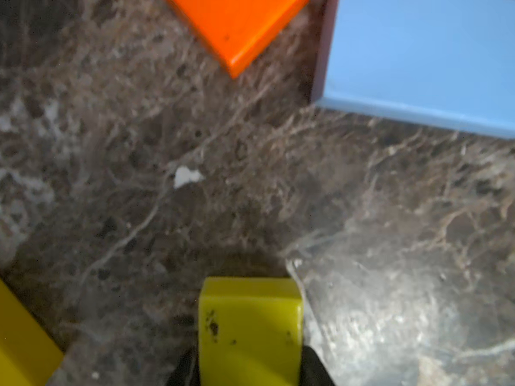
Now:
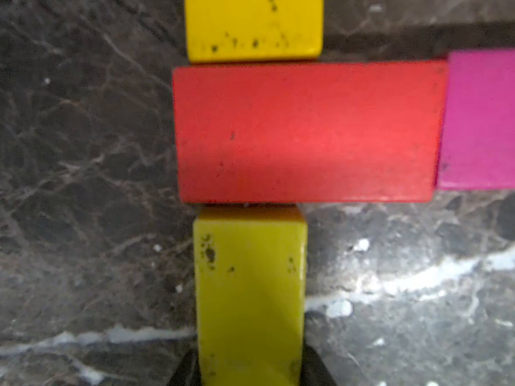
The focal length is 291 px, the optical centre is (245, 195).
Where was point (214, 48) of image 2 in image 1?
out of view
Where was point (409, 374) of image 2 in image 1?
out of view
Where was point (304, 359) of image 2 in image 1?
on the gripper
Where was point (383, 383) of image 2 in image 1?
out of view
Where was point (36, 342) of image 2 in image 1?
out of view
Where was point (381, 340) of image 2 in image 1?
out of view
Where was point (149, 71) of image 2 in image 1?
out of view
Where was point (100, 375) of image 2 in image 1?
out of view
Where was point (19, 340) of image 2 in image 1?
out of view
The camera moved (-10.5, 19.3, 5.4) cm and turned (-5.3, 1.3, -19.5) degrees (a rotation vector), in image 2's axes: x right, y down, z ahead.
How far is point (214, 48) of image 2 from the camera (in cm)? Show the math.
In image 1: out of view, so can't triangulate
Depth by eye ~ 6.4 cm
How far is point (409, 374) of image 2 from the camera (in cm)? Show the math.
In image 1: out of view, so can't triangulate
Depth by eye ~ 9.5 cm
